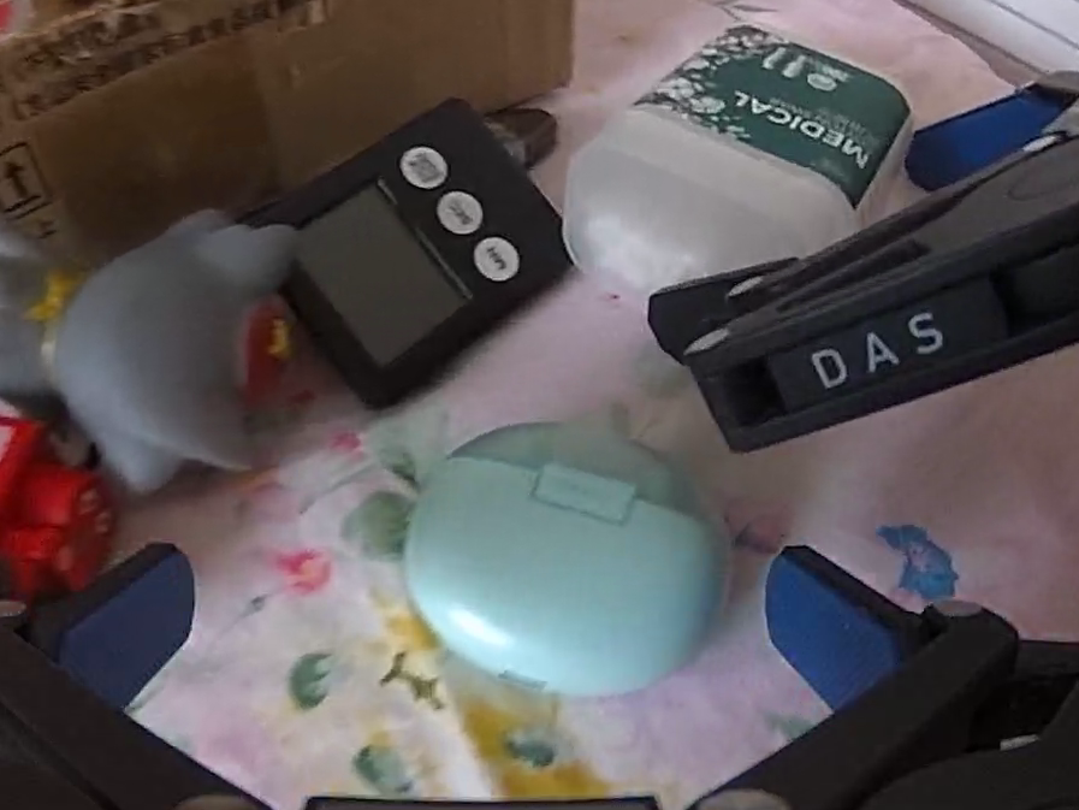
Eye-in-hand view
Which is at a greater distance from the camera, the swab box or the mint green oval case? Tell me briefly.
The swab box, it's more distant.

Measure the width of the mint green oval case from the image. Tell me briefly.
5.9 cm

